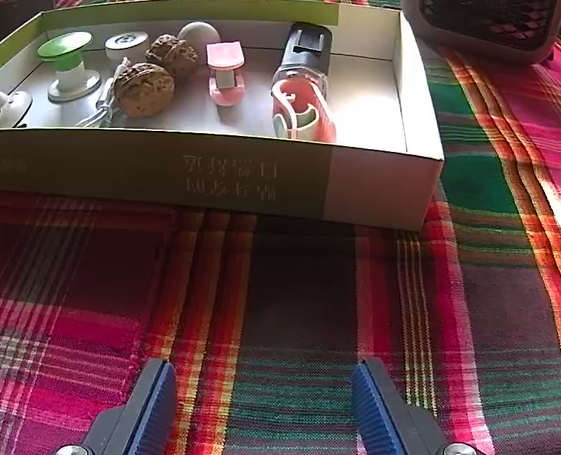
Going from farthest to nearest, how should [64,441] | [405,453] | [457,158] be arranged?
[457,158] > [64,441] > [405,453]

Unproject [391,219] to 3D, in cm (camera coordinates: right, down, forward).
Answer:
(4.1, -0.3, 16.0)

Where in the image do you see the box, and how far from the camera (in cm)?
[184, 167], 15.5 cm

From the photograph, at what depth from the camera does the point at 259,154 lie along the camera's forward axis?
14.7 centimetres

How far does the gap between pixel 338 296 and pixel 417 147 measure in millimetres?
75

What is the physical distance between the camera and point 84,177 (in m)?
0.164

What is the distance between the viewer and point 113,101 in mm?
208

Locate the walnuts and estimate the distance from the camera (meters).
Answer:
[143,87], 0.197 meters

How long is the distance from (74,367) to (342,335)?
85 millimetres

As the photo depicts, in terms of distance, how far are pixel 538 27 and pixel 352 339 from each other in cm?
25.5

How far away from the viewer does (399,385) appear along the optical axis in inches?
4.86

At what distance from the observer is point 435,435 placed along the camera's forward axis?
3.18 inches

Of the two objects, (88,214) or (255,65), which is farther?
(255,65)

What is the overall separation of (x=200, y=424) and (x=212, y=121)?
0.143 metres

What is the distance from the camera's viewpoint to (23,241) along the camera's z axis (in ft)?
0.520

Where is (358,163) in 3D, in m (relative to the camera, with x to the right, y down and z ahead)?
(0.026, -0.021, 0.144)

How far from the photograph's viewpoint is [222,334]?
135mm

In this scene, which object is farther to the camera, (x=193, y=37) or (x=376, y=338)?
(x=193, y=37)

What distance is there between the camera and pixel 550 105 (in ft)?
0.803
